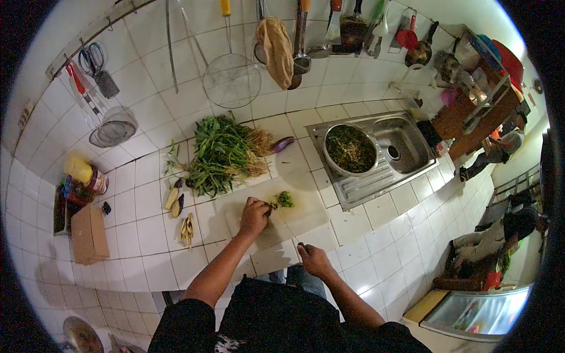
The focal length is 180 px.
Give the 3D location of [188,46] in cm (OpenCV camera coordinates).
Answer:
(-26.0, -37.3, 38.3)

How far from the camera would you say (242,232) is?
530 millimetres

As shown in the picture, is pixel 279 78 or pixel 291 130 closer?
pixel 279 78

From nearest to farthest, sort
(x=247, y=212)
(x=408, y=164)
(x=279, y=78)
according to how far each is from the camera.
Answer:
1. (x=279, y=78)
2. (x=247, y=212)
3. (x=408, y=164)

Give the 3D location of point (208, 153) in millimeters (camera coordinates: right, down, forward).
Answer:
(-259, -77, 643)

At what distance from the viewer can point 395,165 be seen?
2.758 ft

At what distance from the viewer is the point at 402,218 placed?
4.846 feet

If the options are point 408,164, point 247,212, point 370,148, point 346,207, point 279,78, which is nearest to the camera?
point 279,78

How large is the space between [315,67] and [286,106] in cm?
21.8

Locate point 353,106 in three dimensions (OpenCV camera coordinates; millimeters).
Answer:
(386, -345, 825)

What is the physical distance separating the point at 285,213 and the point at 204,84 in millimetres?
503

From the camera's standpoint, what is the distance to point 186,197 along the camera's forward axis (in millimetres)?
634

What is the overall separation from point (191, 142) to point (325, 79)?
633 mm

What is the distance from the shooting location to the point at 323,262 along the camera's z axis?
1.497 ft

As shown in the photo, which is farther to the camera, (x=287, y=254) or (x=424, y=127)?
(x=424, y=127)

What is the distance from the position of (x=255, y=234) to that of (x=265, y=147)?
316 mm

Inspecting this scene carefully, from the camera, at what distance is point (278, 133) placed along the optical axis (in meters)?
0.727

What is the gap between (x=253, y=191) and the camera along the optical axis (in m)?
0.650

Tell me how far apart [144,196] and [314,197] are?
710 millimetres

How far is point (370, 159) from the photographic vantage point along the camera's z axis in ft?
2.299

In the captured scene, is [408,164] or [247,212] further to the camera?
[408,164]

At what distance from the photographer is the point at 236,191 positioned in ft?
2.136

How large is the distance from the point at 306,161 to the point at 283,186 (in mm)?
135
